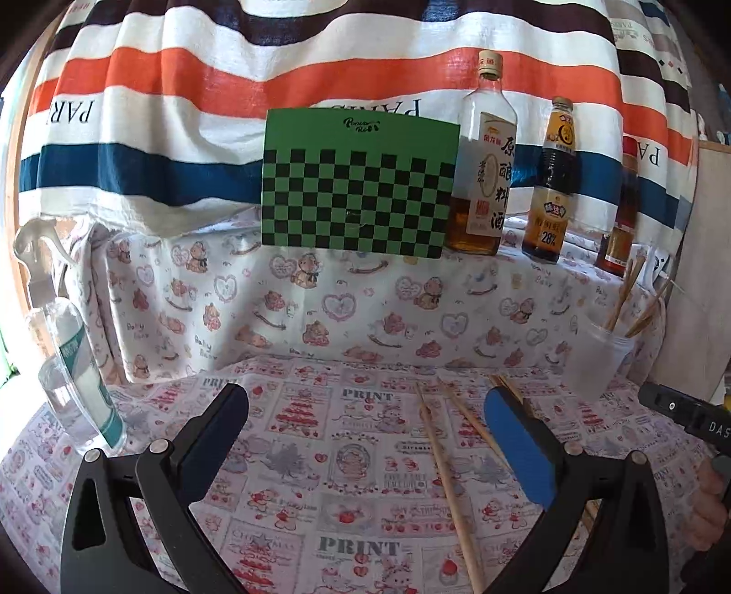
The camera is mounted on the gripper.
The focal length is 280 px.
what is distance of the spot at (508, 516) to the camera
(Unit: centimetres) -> 15 centimetres
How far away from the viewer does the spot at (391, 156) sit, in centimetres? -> 22 centimetres
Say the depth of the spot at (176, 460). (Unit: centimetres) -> 6 centimetres
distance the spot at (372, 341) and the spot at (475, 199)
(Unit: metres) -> 0.19 metres
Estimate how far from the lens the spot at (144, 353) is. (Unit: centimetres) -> 31 centimetres
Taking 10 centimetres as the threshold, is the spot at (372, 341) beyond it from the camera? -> yes
